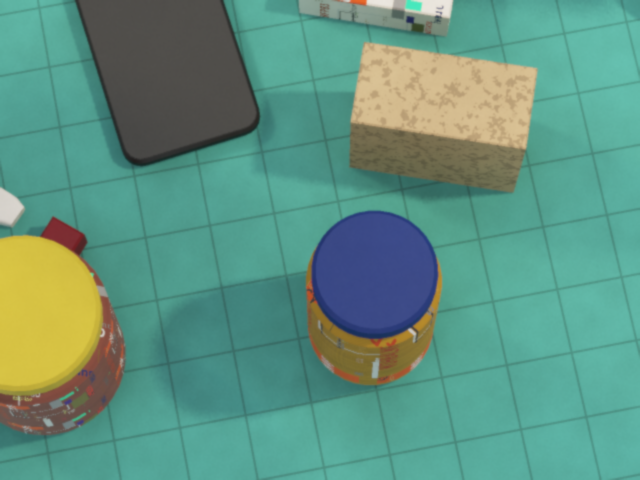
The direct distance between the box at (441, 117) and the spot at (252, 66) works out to 13.1 cm.
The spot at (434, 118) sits 108.3 cm from the camera.
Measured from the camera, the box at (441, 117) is 108.3 cm away.
